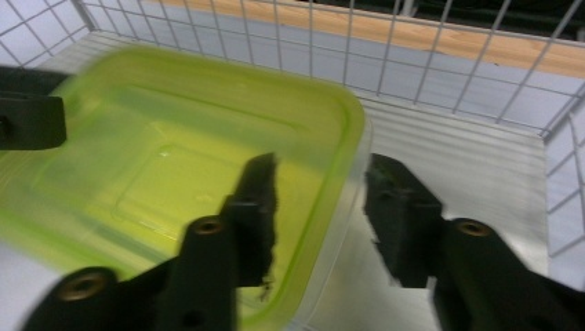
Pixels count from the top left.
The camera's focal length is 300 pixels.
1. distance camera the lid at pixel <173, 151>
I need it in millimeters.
171 mm.
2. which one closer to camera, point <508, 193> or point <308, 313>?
Point <308, 313>.
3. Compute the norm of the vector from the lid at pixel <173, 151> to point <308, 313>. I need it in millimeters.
112 mm.
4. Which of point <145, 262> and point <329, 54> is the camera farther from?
Point <329, 54>.
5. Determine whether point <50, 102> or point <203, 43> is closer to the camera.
Point <50, 102>.
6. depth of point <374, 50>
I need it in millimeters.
265 mm.
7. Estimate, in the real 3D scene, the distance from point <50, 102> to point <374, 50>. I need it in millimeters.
237 mm.
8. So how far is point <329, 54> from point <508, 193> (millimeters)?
174 mm.
